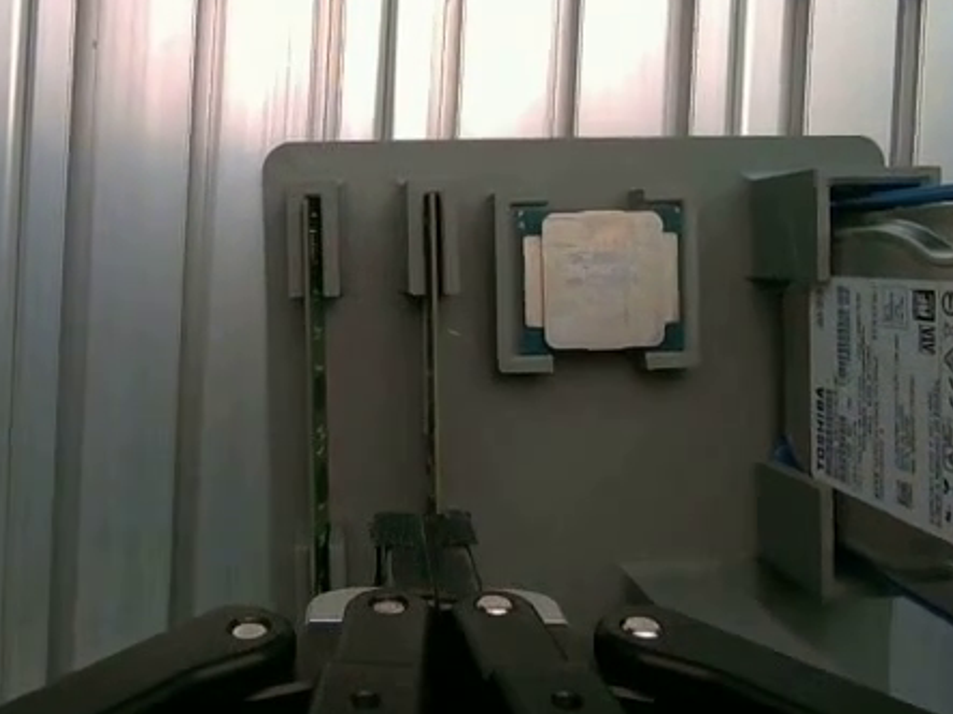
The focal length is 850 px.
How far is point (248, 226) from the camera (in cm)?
28.0
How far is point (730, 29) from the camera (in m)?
0.289
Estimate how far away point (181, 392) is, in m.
0.280
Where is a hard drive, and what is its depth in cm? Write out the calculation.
Pixel: (926, 358)
Edge pixels: (927, 188), (927, 601)
Apparent span = 601 - 188 = 413 px
True span: about 10.4 cm
Depth = focal length * true span / apparent span = 850 * 10.4 / 413 = 21.4 cm
